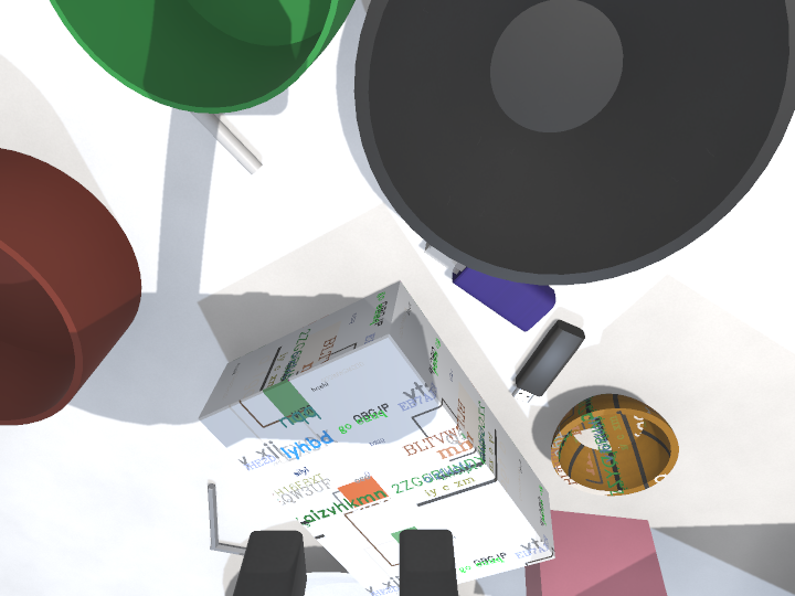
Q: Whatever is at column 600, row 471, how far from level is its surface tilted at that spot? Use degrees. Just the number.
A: 66
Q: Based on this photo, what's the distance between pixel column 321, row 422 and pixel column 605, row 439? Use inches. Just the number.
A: 5.0
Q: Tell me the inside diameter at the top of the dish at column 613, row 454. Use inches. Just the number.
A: 1.8
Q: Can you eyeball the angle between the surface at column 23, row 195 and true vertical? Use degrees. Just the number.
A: 0
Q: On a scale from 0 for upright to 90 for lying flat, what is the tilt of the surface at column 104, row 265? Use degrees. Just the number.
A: 0
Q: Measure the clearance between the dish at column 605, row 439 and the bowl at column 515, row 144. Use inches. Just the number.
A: 2.9
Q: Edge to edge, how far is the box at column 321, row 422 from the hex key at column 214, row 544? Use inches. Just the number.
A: 2.3
